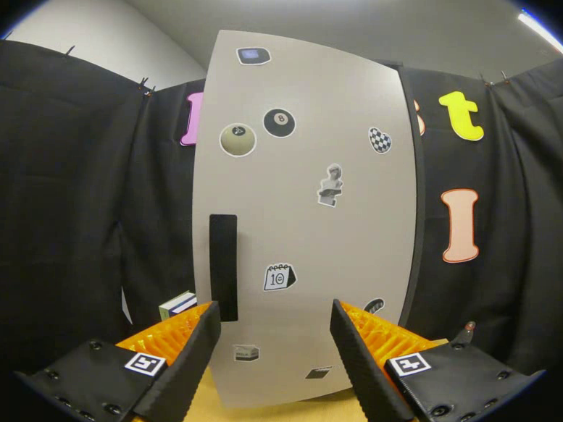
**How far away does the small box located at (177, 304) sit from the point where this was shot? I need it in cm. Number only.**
57.2

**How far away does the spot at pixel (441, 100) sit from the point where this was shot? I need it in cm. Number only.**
68.6

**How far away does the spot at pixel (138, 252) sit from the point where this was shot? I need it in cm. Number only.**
84.7

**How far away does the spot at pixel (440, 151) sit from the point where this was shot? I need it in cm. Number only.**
69.6

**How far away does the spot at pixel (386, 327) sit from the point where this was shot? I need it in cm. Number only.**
10.8

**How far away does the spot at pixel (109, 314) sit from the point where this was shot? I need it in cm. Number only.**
72.1

